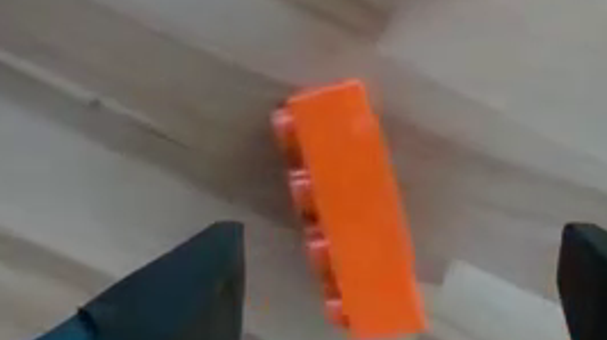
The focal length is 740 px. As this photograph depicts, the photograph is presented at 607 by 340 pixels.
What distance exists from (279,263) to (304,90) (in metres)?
0.049

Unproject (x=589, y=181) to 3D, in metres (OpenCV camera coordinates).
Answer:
(0.083, 0.003, 0.211)

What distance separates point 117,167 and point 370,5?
0.082 meters

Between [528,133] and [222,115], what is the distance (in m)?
0.086

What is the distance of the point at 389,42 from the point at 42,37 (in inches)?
3.64

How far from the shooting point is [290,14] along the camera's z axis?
7.86 inches

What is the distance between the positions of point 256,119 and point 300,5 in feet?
0.109

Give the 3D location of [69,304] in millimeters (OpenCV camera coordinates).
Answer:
(-64, 36, 208)

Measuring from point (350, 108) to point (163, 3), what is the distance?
61 mm

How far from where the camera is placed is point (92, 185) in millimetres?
204

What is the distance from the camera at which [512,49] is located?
204 mm

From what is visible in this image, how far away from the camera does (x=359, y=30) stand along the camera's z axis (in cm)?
20.1

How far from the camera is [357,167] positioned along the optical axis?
0.576 feet

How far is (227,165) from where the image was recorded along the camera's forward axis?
0.205 meters

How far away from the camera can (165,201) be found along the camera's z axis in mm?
206

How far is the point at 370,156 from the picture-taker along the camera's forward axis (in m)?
0.175

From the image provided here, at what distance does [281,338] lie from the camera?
0.699 ft

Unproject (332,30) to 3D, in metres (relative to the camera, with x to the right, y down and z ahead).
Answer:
(0.008, -0.038, 0.201)
